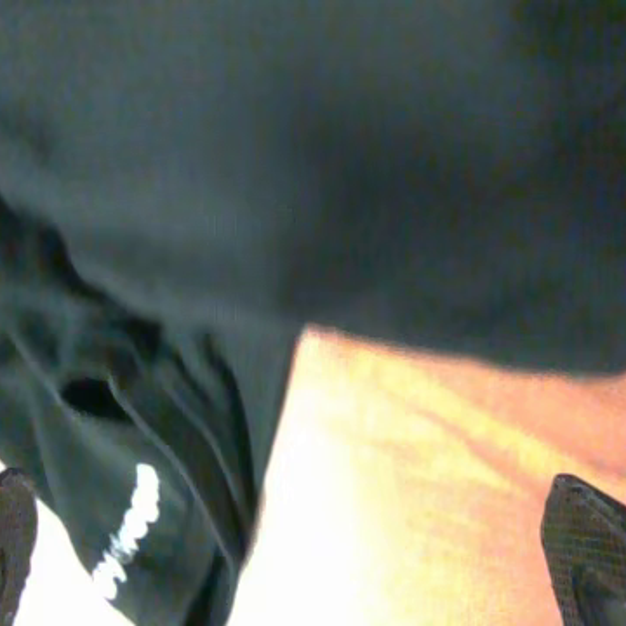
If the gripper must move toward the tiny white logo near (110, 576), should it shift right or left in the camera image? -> left
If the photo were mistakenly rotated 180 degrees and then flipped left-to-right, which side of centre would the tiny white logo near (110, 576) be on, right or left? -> left
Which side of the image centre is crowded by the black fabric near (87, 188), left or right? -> left
